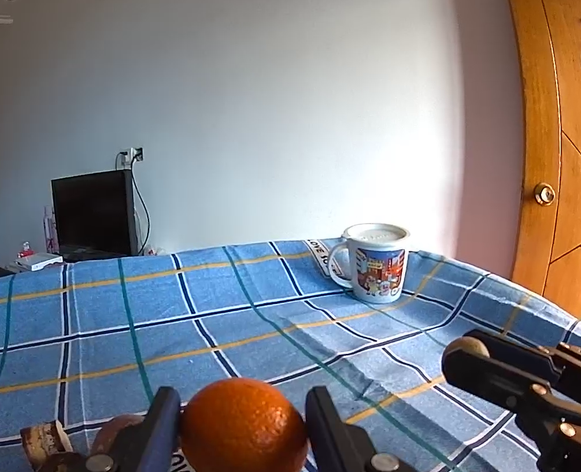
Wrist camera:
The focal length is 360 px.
depth at pixel (369, 363): 0.31 meters.
estimated depth of pixel (30, 365): 0.27 meters.
pixel (307, 433) vs pixel (24, 82) farther: Pixel (24, 82).
closest between pixel (290, 316) and pixel (465, 95): Pixel (290, 316).
pixel (290, 316) / pixel (307, 433) distance: 0.33 meters.
camera-to-pixel (264, 36) distance: 1.29 meters.
